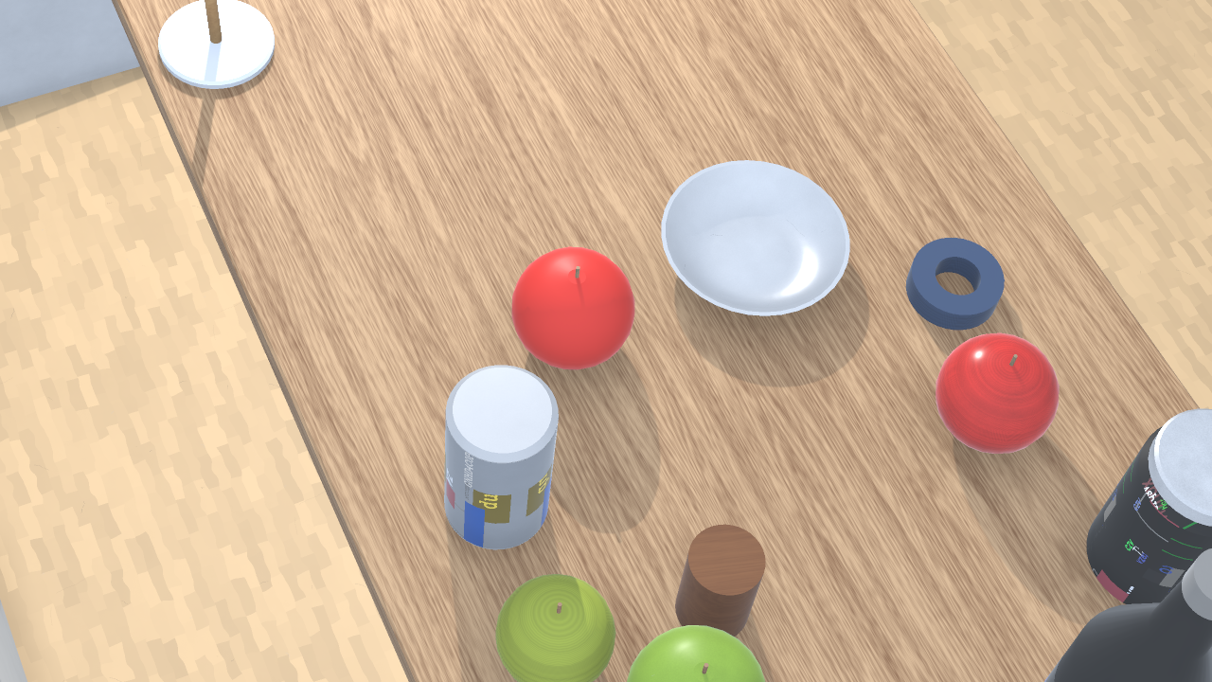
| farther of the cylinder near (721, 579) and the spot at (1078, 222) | spot at (1078, 222) |
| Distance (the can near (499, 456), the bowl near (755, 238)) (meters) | 0.3 |
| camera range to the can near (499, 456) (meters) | 1.1 |
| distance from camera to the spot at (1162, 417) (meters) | 1.3 |
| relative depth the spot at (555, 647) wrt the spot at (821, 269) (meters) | -0.2 |
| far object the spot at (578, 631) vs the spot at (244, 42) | spot at (244, 42) |
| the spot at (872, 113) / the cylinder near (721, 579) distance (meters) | 0.4 |
